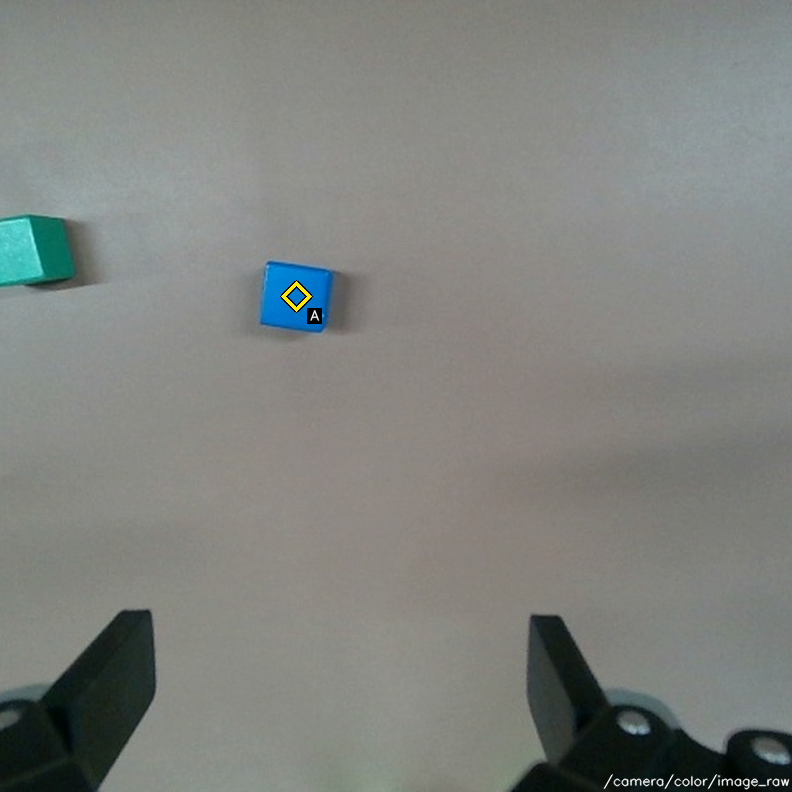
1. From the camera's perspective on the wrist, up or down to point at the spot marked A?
up
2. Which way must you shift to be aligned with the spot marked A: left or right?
left
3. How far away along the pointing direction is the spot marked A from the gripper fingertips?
349 mm
